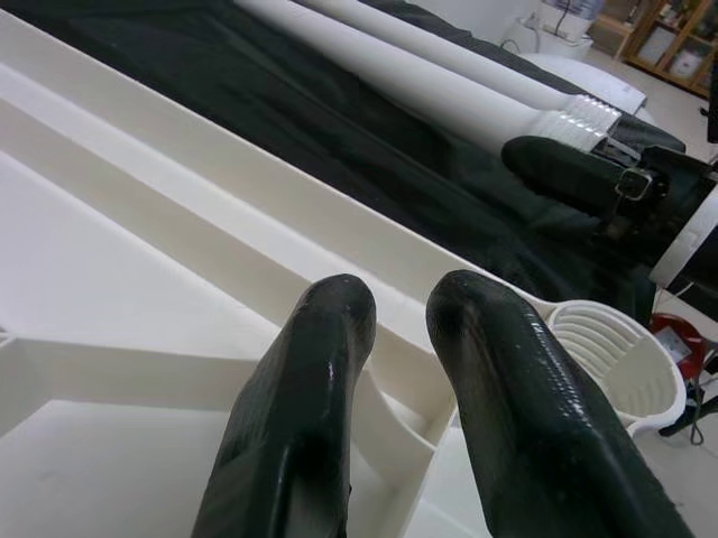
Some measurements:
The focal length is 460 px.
Taking depth into account, what's the distance between point (579, 389) and point (603, 268)?
9.2 inches
Depth to point (300, 235), please.
8.0 inches
How far from the camera would you say point (398, 293) is?
7.6 inches
Estimate the distance that separates point (129, 281) and point (398, 293).
4.1 inches
